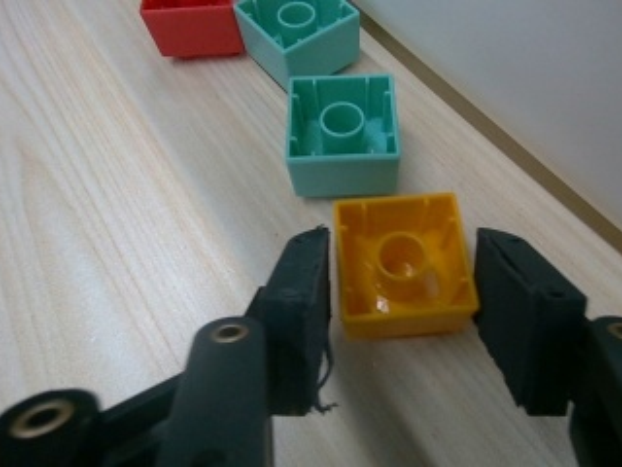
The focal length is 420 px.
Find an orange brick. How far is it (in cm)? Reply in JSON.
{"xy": [403, 259], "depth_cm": 9.7}
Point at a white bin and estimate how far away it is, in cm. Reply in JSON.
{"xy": [619, 127], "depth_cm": 9.9}
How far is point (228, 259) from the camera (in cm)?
12.5
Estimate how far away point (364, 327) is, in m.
0.089
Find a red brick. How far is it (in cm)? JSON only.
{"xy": [189, 26], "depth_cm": 14.8}
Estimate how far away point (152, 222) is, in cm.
13.1
